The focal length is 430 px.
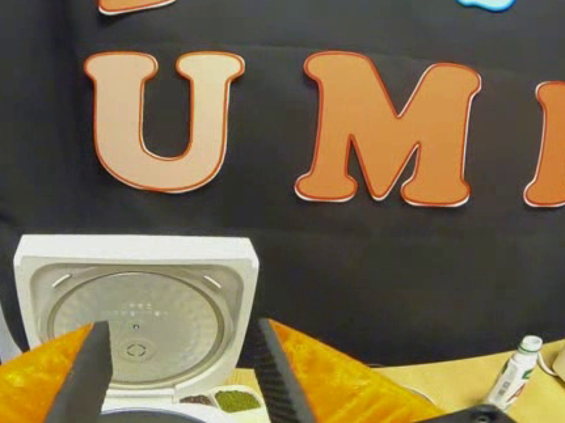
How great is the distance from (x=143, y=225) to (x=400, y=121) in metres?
0.571

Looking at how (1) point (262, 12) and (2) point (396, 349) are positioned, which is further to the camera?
(2) point (396, 349)

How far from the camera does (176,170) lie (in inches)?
31.62

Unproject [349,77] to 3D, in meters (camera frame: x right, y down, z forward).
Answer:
(0.134, -0.276, 0.745)

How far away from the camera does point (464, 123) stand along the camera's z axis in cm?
77.1

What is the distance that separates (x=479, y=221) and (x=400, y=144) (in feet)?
0.857

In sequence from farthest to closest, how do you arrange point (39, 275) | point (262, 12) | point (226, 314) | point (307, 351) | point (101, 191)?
point (101, 191), point (262, 12), point (226, 314), point (39, 275), point (307, 351)

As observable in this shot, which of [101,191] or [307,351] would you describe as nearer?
[307,351]

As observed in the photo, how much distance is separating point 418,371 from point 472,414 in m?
0.820

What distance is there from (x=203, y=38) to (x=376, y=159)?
16.72 inches

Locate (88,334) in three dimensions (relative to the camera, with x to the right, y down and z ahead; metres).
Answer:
(-0.068, 0.054, 0.136)

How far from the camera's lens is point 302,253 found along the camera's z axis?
0.839m

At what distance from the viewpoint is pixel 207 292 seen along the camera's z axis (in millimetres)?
406

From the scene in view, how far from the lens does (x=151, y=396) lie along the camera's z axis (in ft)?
1.482

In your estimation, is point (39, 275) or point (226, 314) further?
point (226, 314)

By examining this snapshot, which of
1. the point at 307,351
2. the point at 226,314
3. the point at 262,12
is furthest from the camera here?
the point at 262,12

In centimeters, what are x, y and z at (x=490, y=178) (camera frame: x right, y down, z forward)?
(44.2, -6.0, 80.3)

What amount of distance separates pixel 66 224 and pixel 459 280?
2.940ft

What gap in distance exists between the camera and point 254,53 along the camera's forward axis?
2.424ft

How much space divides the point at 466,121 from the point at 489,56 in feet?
0.544

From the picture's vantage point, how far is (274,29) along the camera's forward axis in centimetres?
72.9

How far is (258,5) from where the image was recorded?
0.718m

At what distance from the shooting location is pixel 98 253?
1.149ft
